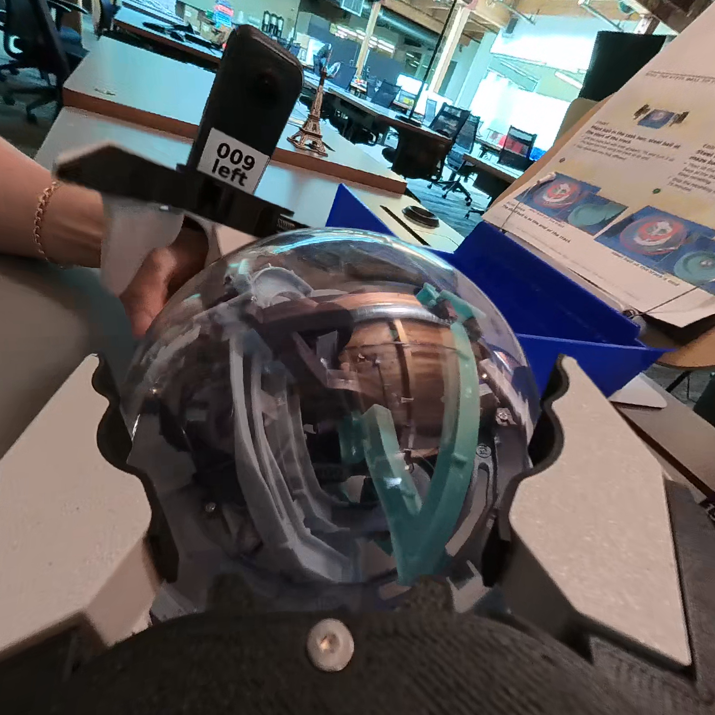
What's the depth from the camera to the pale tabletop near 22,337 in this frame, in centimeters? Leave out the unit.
24

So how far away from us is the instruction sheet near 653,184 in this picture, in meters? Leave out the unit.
0.44

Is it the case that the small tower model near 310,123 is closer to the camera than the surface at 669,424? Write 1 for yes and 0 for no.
0

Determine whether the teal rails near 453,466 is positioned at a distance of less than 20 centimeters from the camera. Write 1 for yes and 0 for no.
1

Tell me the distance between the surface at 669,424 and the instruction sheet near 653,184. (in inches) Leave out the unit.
10

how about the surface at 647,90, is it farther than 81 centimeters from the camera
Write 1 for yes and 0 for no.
0

